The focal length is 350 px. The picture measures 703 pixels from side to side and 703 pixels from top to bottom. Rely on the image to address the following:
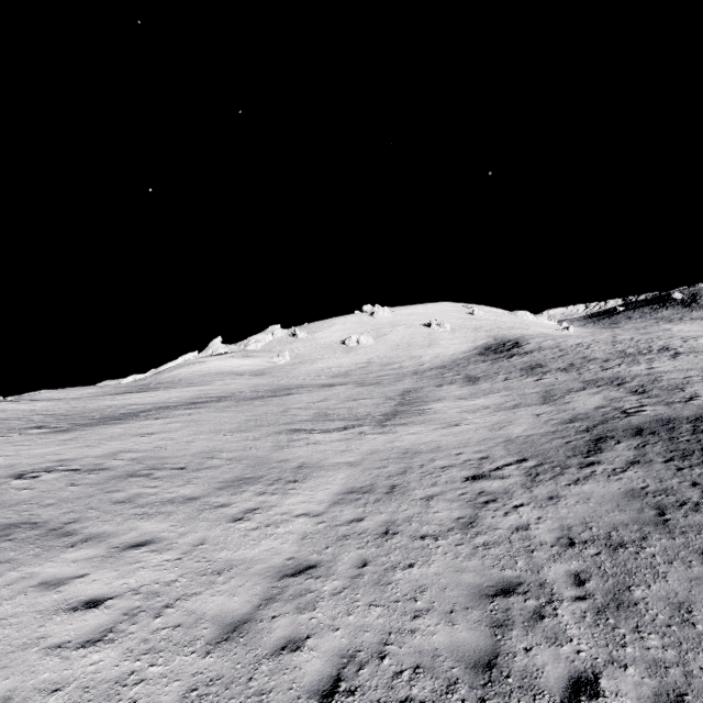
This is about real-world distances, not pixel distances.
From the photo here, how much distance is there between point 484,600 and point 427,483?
5.39 m

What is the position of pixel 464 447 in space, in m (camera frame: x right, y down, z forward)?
(4.85, 4.14, 15.16)

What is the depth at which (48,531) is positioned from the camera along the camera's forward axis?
9.32 metres

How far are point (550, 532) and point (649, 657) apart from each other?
3.40 meters

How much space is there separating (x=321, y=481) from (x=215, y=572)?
205 inches

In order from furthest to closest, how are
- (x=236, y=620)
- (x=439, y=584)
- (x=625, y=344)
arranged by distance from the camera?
(x=625, y=344) → (x=439, y=584) → (x=236, y=620)

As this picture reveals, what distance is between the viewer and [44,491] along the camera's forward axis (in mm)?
11797

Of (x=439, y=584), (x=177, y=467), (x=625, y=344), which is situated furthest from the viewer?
(x=625, y=344)

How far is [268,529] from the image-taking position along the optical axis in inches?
366

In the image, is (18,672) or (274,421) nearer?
(18,672)

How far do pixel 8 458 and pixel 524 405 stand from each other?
87.3ft

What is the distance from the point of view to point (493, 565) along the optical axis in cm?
720

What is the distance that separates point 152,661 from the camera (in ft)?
18.0

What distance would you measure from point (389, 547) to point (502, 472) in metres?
5.80

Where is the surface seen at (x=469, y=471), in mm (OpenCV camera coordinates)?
(4160, 4237, 12383)

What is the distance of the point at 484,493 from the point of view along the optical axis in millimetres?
10547

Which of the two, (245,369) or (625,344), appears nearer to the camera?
(625,344)

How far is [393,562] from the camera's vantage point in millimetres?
7562

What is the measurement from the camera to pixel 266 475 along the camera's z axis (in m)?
13.1

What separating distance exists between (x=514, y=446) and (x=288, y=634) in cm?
1182

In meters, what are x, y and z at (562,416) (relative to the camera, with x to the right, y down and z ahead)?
(10.94, 3.38, 18.19)

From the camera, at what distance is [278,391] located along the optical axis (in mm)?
37188
